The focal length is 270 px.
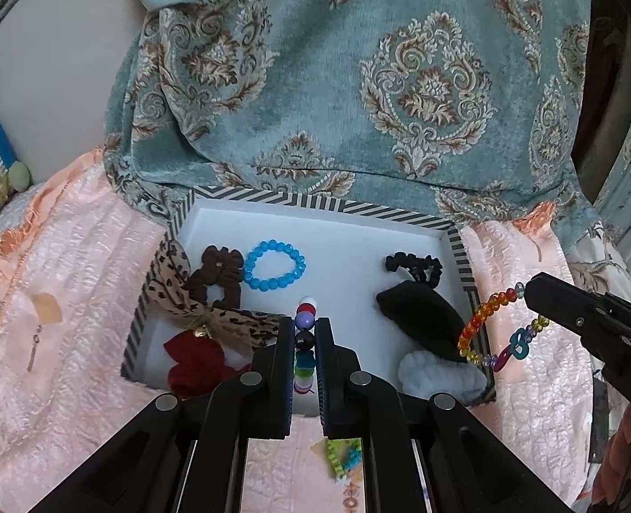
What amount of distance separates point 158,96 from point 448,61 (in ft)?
1.32

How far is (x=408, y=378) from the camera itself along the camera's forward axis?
0.20 m

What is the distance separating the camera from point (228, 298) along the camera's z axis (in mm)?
243

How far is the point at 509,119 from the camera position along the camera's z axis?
11.89 inches

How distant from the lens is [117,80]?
24.2 centimetres

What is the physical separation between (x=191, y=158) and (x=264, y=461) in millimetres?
382

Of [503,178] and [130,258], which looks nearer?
[130,258]

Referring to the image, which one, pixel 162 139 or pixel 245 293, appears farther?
pixel 162 139

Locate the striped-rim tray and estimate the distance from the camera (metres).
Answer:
(463, 256), 0.291 metres

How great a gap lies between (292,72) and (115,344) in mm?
371

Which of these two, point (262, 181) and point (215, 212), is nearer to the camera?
point (215, 212)

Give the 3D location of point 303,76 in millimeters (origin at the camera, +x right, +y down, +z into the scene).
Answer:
(-12, -234, 299)

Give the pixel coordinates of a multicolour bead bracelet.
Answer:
[305, 326]

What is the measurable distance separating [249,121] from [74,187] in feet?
1.00

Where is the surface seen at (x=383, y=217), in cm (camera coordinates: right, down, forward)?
(8.3, -4.7, 32.3)

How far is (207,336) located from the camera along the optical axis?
21.4cm

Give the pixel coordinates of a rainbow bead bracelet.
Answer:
(479, 322)

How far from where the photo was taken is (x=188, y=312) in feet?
0.70

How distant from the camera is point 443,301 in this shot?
23.1 centimetres

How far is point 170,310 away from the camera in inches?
8.17
